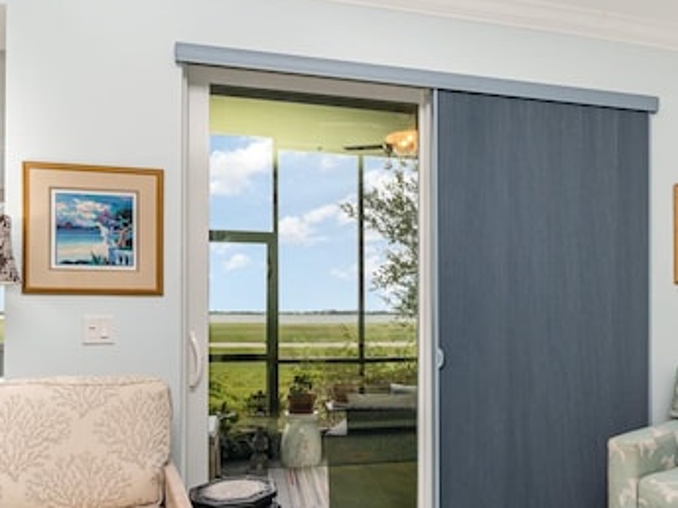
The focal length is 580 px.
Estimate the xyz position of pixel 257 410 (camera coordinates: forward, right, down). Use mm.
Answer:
(2802, -389, 768)

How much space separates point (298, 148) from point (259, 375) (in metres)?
1.13

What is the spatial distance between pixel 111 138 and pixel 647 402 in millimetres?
2899

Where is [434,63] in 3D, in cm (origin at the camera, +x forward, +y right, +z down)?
(288, 48, -92)

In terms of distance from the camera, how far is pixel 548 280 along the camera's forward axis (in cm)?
285

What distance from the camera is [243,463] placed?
276cm

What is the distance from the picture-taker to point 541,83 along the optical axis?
2948mm

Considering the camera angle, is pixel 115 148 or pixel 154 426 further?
pixel 115 148

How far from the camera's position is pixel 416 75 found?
284 centimetres

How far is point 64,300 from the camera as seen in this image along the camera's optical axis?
8.23 ft

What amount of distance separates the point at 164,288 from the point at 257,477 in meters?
1.02

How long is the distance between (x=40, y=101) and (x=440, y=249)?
5.99 ft

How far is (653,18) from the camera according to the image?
2.99 meters

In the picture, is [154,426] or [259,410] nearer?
[154,426]

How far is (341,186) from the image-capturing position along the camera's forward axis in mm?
2969

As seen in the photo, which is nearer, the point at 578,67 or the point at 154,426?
the point at 154,426

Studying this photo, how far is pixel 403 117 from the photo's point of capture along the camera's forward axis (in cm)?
303

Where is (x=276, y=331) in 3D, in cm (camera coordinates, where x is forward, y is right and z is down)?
(283, -29, 39)

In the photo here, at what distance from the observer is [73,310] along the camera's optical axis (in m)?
2.51

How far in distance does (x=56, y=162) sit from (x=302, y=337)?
129 centimetres

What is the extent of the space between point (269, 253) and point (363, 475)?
3.97 feet
